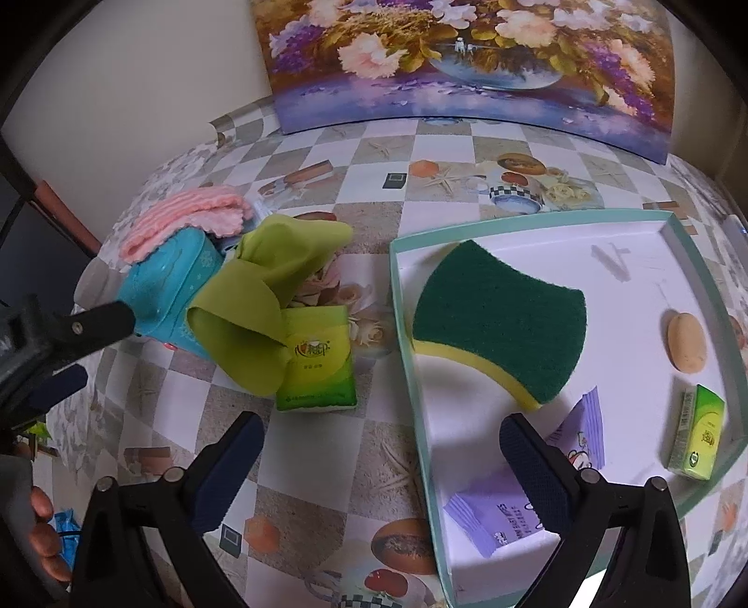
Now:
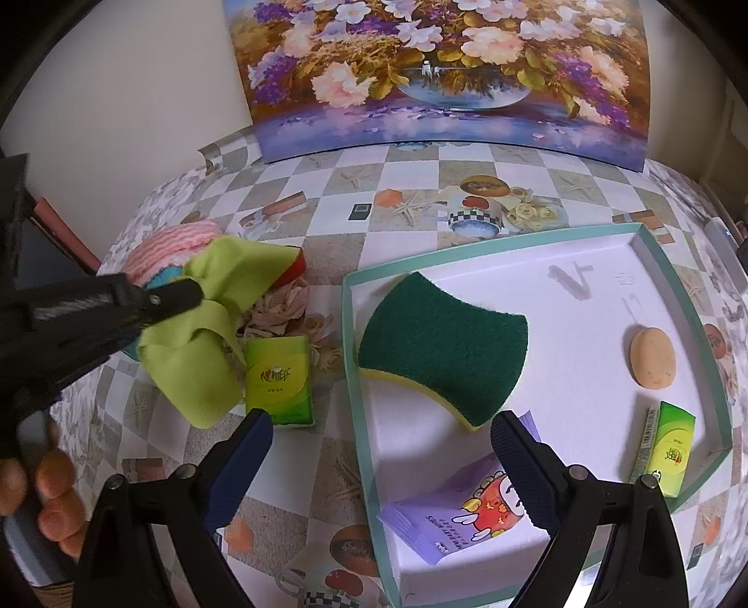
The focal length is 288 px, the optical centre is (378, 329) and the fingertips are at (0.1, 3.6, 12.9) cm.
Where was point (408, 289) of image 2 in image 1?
[463, 257]
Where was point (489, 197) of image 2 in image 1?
[527, 175]
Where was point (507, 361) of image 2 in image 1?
[568, 334]
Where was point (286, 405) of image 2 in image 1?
[325, 384]
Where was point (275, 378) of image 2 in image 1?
[312, 353]
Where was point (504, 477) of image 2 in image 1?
[576, 456]
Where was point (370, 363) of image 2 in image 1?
[426, 335]
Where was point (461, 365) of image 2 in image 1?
[524, 337]
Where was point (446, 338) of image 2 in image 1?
[506, 309]
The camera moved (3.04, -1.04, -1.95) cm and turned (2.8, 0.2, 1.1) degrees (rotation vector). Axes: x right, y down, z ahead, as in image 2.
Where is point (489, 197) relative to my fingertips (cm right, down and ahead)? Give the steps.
Same point in image 1: (527, 175)
Lens distortion: too large to triangulate
Depth ≈ 25.2 cm
Right of the camera ≈ 11.1 cm
Down from the camera ≈ -13.3 cm
Offset = (right, down, depth) − fingertips = (11.1, -13.3, 25.2) − (0.1, 3.6, 12.9) = (11.0, -16.9, 12.3) cm
Between the fingers? no
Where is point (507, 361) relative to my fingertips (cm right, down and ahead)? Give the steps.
Same point in image 1: (568, 334)
Lens distortion: too large to triangulate
Depth ≈ 15.3 cm
Right of the camera ≈ 7.3 cm
Down from the camera ≈ 1.8 cm
Offset = (right, down, depth) − fingertips = (7.3, 1.8, 15.3) − (0.1, 3.6, 12.9) = (7.2, -1.8, 2.4) cm
Between the fingers? no
